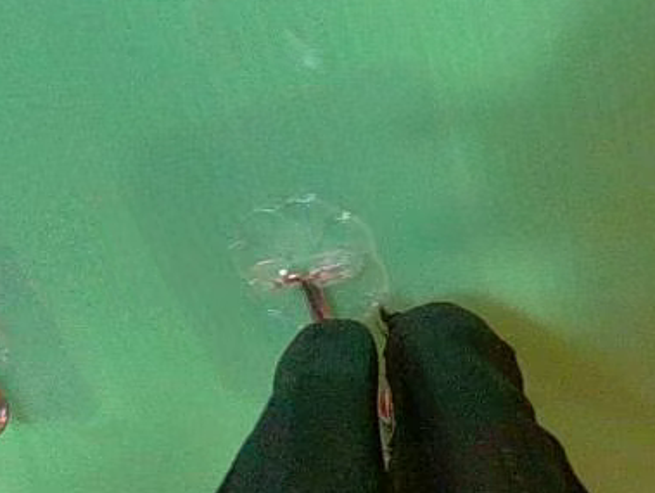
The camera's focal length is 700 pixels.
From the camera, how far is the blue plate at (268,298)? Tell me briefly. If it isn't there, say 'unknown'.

unknown

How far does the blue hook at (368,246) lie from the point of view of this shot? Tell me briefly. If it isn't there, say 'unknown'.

unknown

